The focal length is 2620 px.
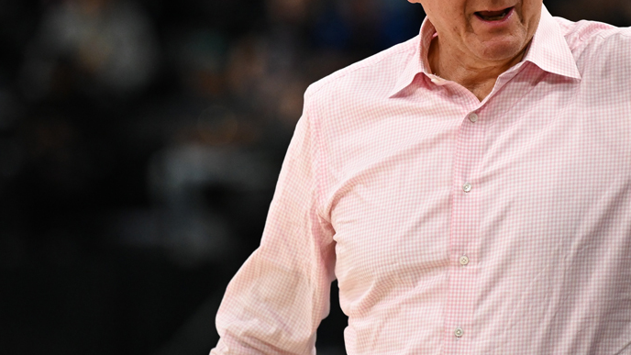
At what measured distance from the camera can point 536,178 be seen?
4517mm

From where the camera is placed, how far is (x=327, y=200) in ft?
16.2

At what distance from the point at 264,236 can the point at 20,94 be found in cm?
1133

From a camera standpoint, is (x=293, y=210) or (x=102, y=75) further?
(x=102, y=75)

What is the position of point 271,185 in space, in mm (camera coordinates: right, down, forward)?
(-238, 45, 14315)

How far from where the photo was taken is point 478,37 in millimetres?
4730

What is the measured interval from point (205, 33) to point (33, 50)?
1.14m

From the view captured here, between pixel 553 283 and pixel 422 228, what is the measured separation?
1.03ft

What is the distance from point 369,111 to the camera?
4982mm

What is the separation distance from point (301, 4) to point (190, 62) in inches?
33.2

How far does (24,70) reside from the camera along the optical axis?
17034 millimetres

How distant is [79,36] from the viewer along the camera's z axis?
1707 cm

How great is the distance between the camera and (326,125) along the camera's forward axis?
506 centimetres

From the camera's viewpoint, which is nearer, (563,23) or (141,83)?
(563,23)

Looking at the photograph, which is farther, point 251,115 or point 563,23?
point 251,115

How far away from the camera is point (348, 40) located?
16097 mm

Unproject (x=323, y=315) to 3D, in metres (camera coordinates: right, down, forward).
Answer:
(0.02, 0.27, 5.11)

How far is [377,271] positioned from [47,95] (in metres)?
11.2

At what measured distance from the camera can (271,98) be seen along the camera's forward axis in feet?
50.7

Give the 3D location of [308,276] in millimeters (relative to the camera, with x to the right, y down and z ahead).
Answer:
(-13, 192, 5075)

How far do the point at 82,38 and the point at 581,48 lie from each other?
492 inches
